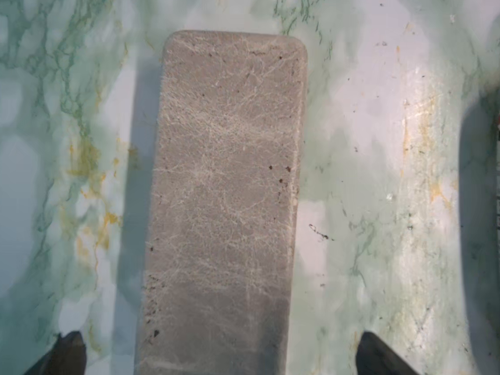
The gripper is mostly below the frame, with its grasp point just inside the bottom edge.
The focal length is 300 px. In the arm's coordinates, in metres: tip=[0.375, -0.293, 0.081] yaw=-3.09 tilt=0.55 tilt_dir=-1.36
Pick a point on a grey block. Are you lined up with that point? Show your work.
Grey block: at (211, 336)
Going straight down, the gripper lands at: (223, 308)
Offset right in the image ≈ -0.005 m
Offset up in the image ≈ -0.012 m
Image right, in the arm's axes = (cos(yaw), sin(yaw)) = (cos(-3.09), sin(-3.09)) = (-0.999, -0.052)
Image up, in the arm's axes = (-sin(yaw), cos(yaw)) = (0.052, -0.999)
Move = offset right * image right + offset up * image up = -0.005 * (-0.999, -0.052) + (-0.012) * (0.052, -0.999) = (0.004, 0.012) m
Goal = tip + move = (0.375, -0.293) + (0.004, 0.012) = (0.379, -0.281) m
Length of the move = sqrt(0.004^2 + 0.012^2) = 0.013 m
Lined up (within 0.02 m)? 0.013 < 0.02, so yes
